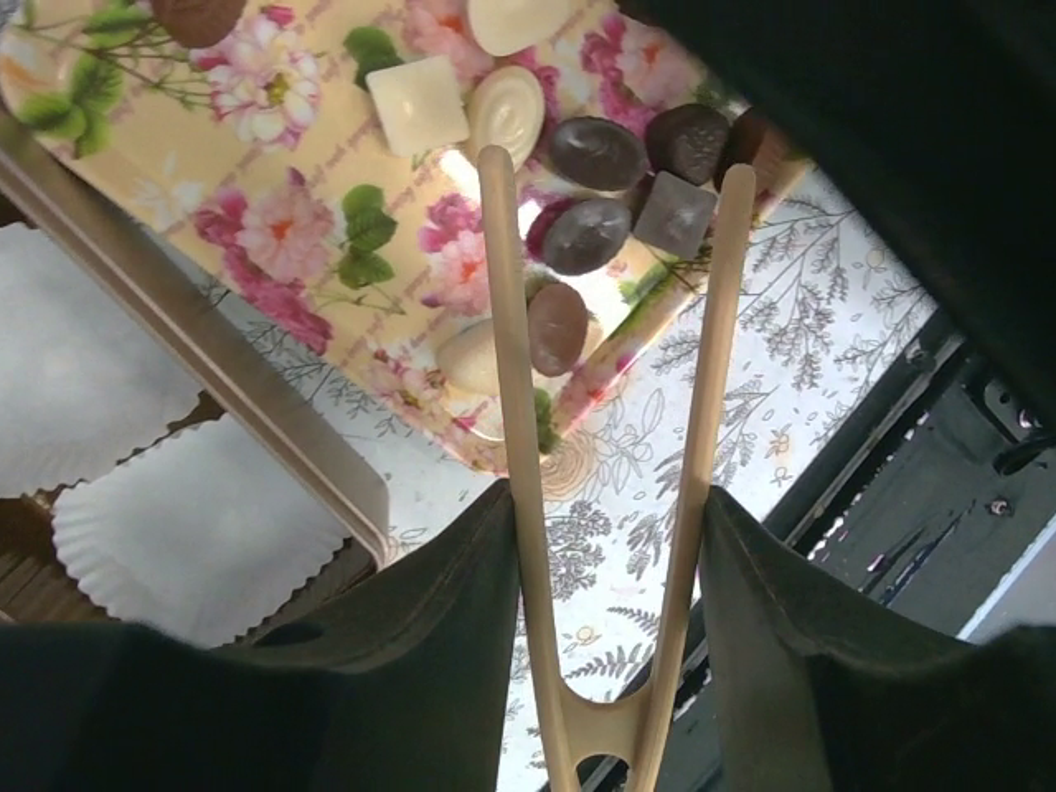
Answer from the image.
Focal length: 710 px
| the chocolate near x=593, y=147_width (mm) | 25 |
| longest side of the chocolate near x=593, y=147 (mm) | 36 |
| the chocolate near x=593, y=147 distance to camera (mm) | 252 |
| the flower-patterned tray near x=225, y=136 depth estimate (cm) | 23 |
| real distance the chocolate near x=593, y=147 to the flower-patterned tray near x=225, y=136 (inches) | 5 |
